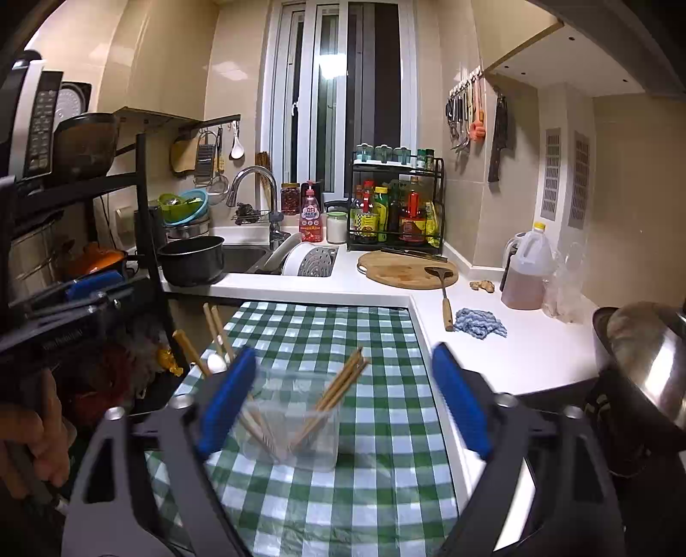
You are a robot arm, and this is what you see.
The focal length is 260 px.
**Question:** How much more depth does the black shelf rack seen at x=143, y=193 have than pixel x=248, y=420 (cm)? No need to be exact. Digits only.
**Answer:** 34

**Question:** Does the camera see pixel x=338, y=179 at a greater distance than pixel x=268, y=432? Answer yes or no.
**Answer:** yes

**Question:** Report the depth value at the white spoon seen at x=216, y=362. Measure in cm. No need to be exact. Digits only.
**Answer:** 26

**Question:** What is the distance between the black shelf rack seen at x=143, y=193 and pixel x=268, y=432, measured point to point (cm)? No need to be exact. Digits only.
**Answer:** 77

**Question:** The white spoon seen at x=216, y=362 is how far from the container seen at x=296, y=420 (cm)? No need to be exact. Digits only.
**Answer:** 11

